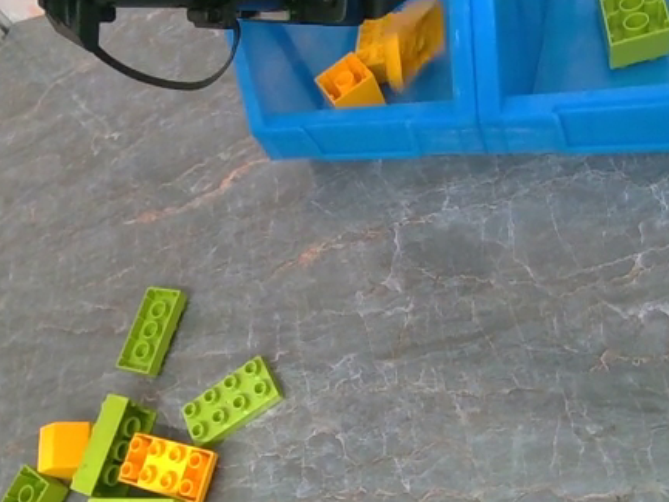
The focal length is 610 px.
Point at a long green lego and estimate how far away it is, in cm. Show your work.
Position in the image: (122, 419)
Opposite edges: (96, 495), (132, 402)
Apparent span = √((132 - 96)² + (495 - 402)²) = 100 px
Physical span ≈ 6.2 cm
Distance from the camera = focal length × physical span / apparent span = 610 × 6.2 / 100 = 37.8 cm
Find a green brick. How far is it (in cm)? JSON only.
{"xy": [36, 496], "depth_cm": 40.3}
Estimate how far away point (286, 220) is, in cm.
43.5
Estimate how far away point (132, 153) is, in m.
0.55
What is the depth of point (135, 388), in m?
0.43
